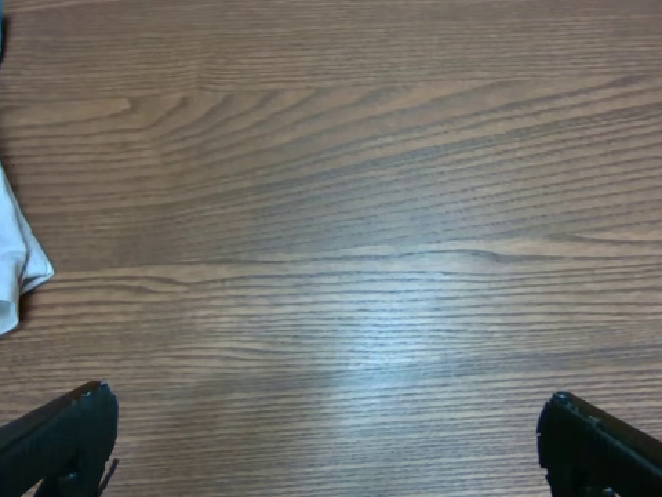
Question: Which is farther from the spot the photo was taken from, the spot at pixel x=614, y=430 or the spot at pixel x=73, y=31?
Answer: The spot at pixel x=73, y=31.

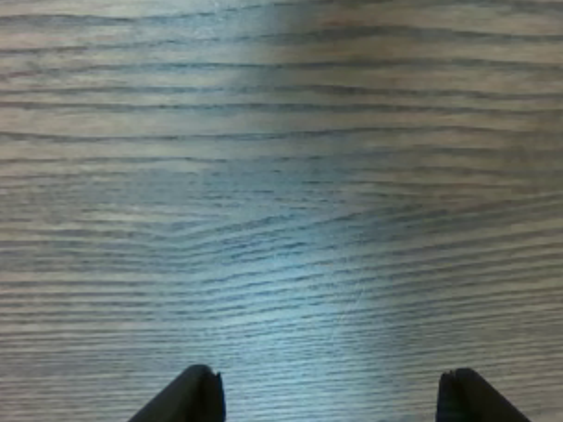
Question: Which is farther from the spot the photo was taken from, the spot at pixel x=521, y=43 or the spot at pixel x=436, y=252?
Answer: The spot at pixel x=436, y=252.

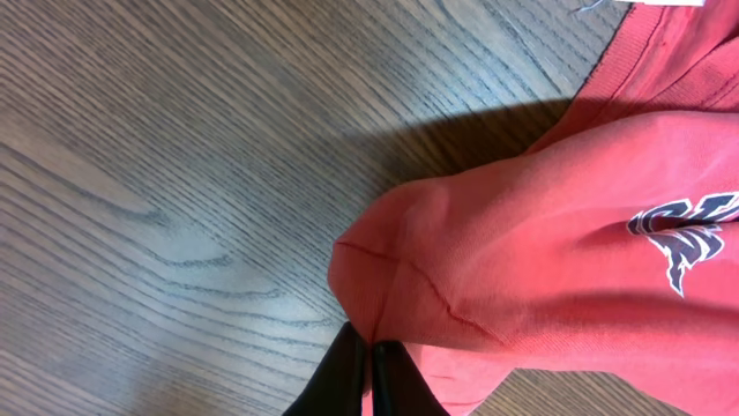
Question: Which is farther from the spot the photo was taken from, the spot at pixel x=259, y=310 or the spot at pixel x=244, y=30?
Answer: The spot at pixel x=259, y=310.

